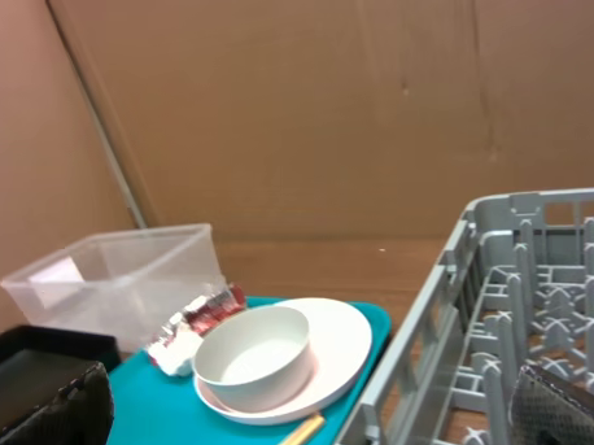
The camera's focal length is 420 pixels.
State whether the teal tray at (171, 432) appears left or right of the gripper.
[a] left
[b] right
a
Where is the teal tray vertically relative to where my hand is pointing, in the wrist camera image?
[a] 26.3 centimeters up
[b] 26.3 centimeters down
b
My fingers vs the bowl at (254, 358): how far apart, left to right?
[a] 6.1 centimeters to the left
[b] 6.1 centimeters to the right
a
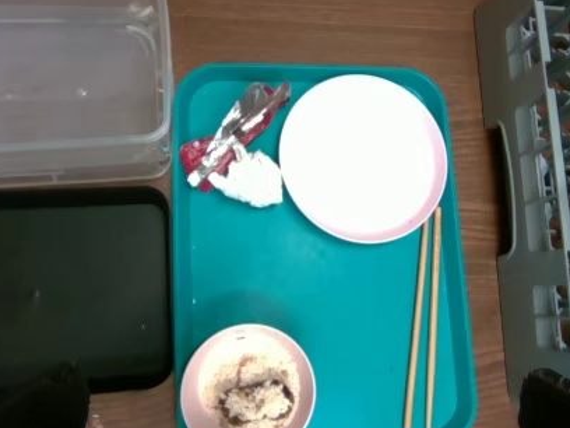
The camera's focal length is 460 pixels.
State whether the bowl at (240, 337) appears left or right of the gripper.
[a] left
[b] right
a
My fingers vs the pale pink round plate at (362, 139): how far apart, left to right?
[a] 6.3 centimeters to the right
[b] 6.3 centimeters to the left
a
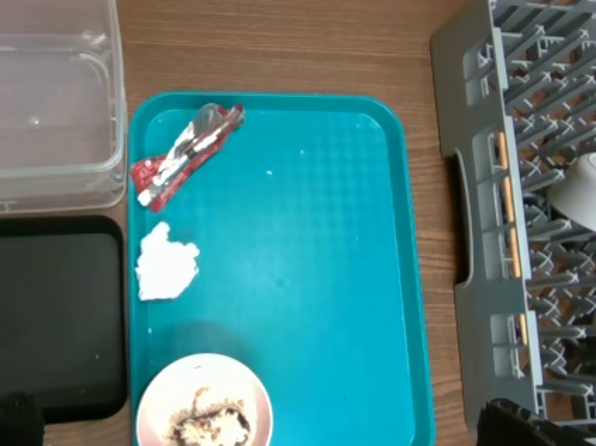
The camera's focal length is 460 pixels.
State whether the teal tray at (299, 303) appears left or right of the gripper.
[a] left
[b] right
b
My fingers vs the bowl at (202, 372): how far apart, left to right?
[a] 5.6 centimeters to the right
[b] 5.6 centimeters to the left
b
